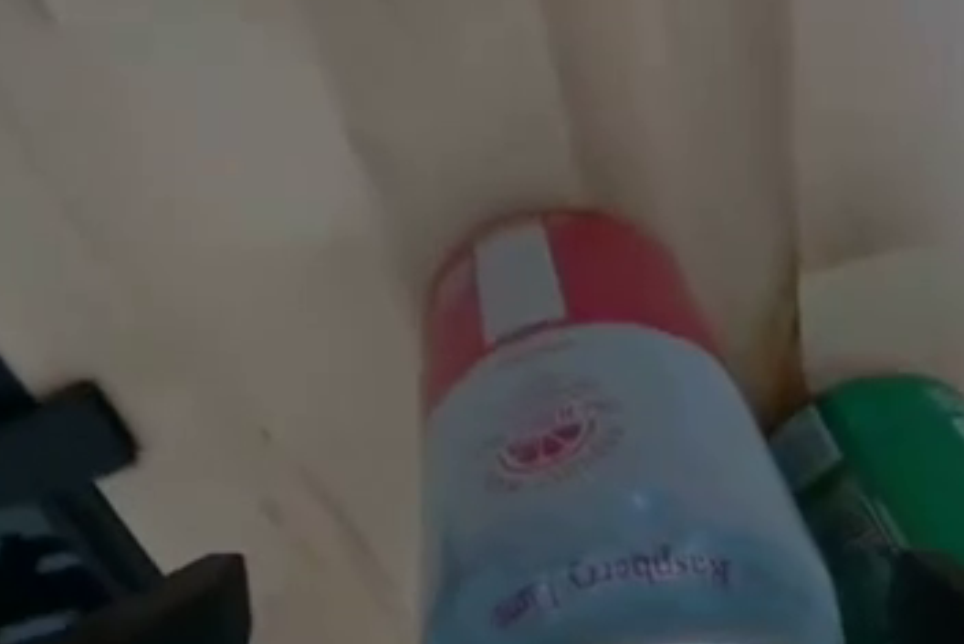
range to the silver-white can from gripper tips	1.2 centimeters
